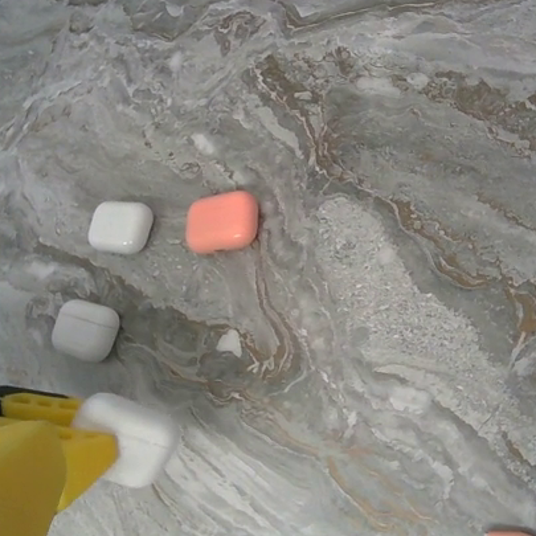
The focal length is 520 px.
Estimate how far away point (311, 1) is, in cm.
45.2
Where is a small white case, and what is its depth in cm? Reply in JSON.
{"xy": [121, 225], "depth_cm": 42.7}
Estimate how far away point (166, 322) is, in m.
0.40
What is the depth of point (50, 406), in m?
0.29
